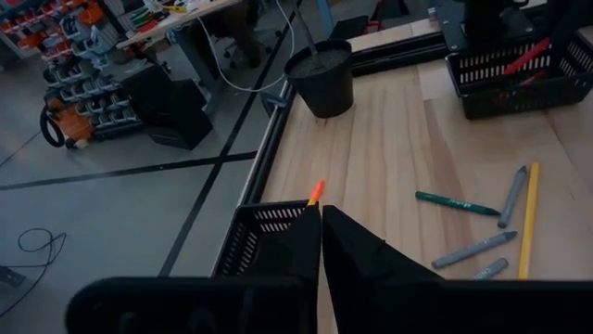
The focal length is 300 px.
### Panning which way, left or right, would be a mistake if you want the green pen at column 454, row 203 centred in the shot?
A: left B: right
A: left

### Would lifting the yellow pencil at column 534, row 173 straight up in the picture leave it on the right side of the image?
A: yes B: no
A: yes

